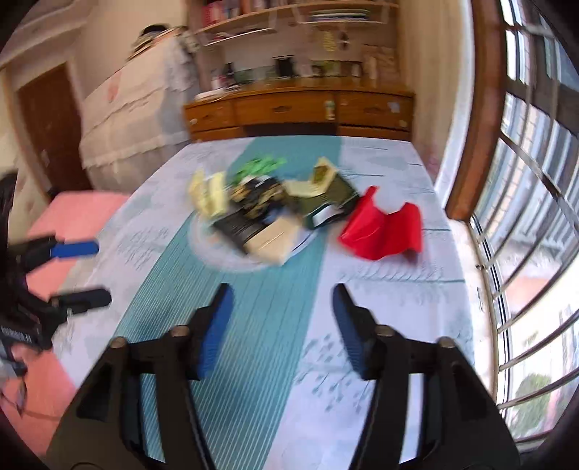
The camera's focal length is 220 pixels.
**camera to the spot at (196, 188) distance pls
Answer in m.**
0.332 m

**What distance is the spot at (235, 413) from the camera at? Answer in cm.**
14.8 cm

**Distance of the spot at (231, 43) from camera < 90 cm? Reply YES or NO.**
NO

